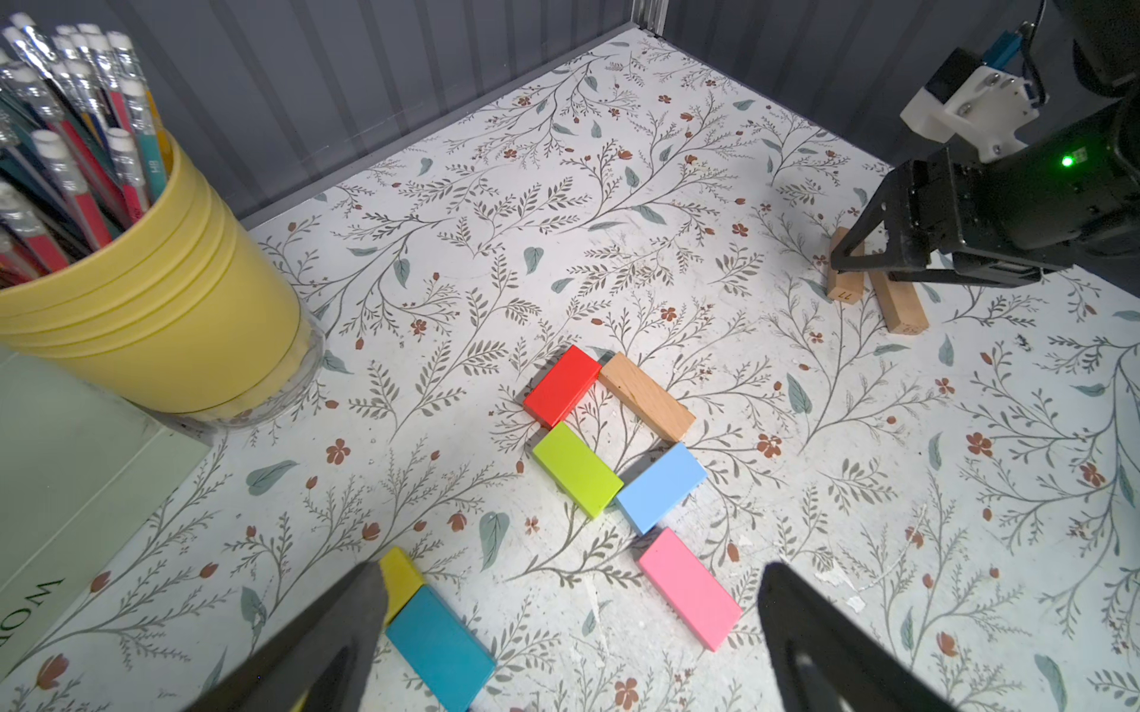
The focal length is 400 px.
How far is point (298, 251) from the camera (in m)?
0.37
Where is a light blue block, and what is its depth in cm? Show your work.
Position in the image: (655, 493)
Edges: (627, 516), (695, 458)
Apparent size = √((695 - 627)² + (516 - 458)²) = 89 px
Actual size ≈ 6.1 cm
Depth = focal length × actual size / apparent size = 400 × 6.1 / 89 = 27.4 cm
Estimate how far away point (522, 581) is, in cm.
25.3
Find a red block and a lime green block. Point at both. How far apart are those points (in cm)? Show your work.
Red block: at (572, 377), depth ≈ 30.3 cm
Lime green block: at (564, 455), depth ≈ 27.6 cm
Offset across the image ≈ 5.0 cm
Depth offset = 30.3 - 27.6 = 2.7 cm
Total distance = √(offset across the image² + depth offset²) = √(5.0² + 2.7²) = 5.7 cm
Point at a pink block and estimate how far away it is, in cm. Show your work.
Position in the image: (674, 569)
Edges: (672, 605), (709, 572)
Apparent size = √((709 - 672)² + (605 - 572)²) = 50 px
Actual size ≈ 3.0 cm
Depth = focal length × actual size / apparent size = 400 × 3.0 / 50 = 24.0 cm
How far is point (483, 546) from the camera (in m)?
0.26
